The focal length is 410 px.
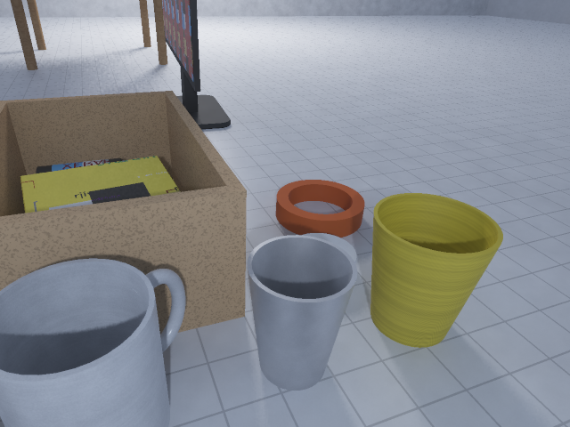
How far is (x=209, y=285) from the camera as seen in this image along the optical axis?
314mm

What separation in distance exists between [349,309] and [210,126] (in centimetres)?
50.6

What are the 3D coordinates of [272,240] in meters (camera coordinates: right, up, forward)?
(-0.009, -0.019, 0.285)

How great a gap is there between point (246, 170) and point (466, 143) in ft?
1.362

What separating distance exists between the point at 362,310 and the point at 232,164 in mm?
341

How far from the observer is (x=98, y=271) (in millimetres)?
244

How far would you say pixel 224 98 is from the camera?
3.148ft

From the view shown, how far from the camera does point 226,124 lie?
77.1cm

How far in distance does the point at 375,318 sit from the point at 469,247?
0.093 m

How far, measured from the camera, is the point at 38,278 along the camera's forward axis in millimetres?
229

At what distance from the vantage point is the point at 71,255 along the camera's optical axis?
0.842 feet

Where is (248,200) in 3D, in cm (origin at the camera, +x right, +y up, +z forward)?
(-4.7, 1.7, 52.6)

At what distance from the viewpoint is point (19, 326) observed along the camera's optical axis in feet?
0.741

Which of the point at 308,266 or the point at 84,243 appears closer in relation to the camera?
the point at 84,243

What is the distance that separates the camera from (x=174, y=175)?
1.795 ft

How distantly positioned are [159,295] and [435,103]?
2.923 feet

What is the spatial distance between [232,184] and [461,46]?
6.420 feet

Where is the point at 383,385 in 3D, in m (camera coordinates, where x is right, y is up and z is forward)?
(0.069, -0.123, 0.297)

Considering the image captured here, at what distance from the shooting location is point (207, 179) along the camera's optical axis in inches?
13.67
